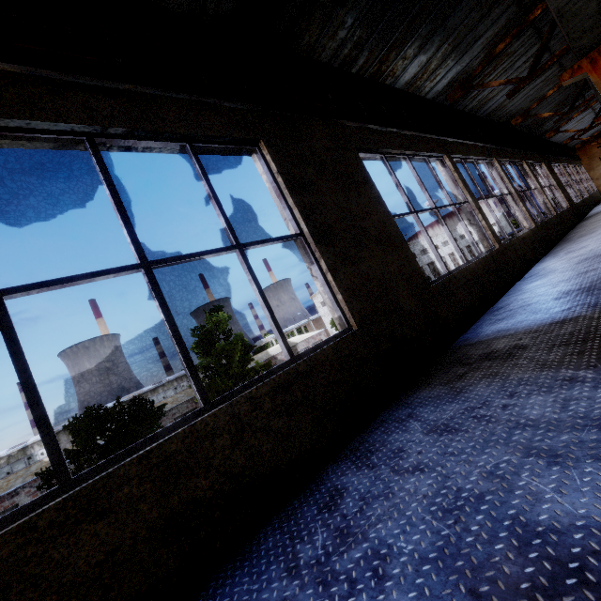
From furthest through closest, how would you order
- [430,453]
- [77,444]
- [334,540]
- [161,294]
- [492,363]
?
[77,444], [492,363], [161,294], [430,453], [334,540]

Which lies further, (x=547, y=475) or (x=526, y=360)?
(x=526, y=360)

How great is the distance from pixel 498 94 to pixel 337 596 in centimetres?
1380

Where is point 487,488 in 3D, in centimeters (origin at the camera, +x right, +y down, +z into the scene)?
(98, 98, 157)

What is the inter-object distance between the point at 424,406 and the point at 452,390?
0.33m

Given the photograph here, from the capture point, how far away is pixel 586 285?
164 inches

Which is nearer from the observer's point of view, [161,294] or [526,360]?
[161,294]

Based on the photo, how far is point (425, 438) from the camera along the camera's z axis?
234cm

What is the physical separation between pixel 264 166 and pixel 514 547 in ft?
13.0

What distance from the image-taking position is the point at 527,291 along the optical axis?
5598 millimetres

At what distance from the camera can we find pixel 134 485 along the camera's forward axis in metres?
1.90

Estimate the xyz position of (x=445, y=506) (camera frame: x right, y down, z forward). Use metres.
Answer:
(0.77, 1.09, 1.59)

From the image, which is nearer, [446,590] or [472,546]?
[446,590]

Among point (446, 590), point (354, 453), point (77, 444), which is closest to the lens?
point (446, 590)

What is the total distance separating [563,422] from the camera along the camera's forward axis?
5.82 ft

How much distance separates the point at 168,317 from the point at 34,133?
1800 millimetres

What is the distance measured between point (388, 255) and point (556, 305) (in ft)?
7.39

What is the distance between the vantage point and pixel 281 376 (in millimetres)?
2742

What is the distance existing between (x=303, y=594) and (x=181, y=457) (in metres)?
1.10

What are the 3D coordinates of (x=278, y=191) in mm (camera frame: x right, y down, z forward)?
(-274, -1359, 3732)

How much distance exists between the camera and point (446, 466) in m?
1.90

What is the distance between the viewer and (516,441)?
1.81m

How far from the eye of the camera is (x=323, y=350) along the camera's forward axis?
3.12 m
